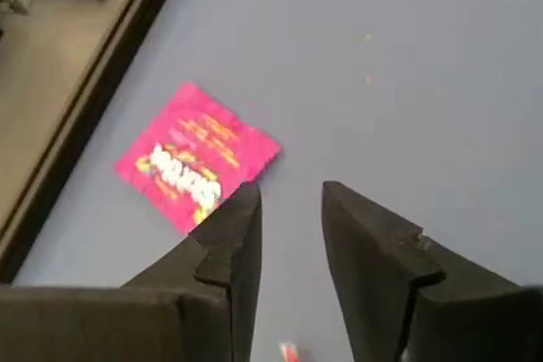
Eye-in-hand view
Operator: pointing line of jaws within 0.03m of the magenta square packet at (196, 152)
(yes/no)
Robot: no
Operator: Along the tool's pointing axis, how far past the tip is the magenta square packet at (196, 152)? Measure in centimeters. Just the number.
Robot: 13.9
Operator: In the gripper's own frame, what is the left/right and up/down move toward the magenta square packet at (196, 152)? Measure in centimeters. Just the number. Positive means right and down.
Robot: -4.5, 4.1
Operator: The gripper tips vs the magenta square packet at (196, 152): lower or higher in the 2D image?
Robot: lower
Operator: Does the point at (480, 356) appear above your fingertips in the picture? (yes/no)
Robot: no
